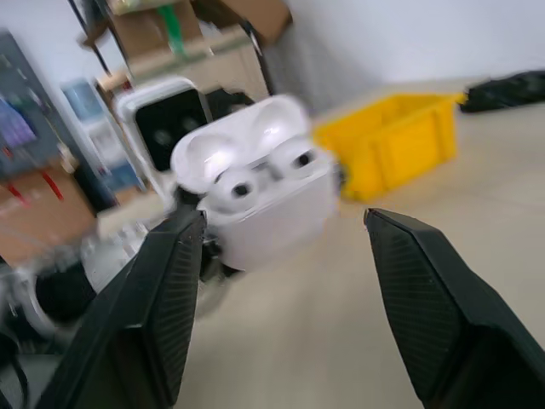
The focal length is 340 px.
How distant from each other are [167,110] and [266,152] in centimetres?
9.8

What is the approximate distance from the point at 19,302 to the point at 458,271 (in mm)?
295

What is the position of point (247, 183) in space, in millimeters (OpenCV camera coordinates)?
(-7, -7, 115)

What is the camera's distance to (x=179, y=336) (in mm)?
70

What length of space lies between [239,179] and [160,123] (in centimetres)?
10.5

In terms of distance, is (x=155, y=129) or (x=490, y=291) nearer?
(x=490, y=291)

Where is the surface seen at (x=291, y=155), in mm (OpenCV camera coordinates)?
(8, -17, 121)

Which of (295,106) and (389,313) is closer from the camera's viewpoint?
(389,313)

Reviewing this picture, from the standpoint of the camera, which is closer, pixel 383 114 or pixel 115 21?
pixel 383 114

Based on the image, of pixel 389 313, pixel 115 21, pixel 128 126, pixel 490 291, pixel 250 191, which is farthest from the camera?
pixel 115 21

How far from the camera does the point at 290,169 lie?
0.120 metres

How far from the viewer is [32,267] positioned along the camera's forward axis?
25.7 centimetres

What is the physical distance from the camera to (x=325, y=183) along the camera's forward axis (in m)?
0.123

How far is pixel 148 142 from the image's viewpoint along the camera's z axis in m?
0.195

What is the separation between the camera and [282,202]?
116 mm

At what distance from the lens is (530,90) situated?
0.507 meters

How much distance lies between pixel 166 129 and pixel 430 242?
0.547 feet

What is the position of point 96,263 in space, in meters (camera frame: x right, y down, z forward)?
(-0.126, 0.044, 0.246)

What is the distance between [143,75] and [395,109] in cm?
85.3

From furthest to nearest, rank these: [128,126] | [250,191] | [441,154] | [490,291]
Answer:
[441,154] > [128,126] > [250,191] > [490,291]

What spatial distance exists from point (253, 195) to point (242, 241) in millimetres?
17

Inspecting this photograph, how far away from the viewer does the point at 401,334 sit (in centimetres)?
7.9

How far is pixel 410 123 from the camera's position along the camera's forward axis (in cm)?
39.6
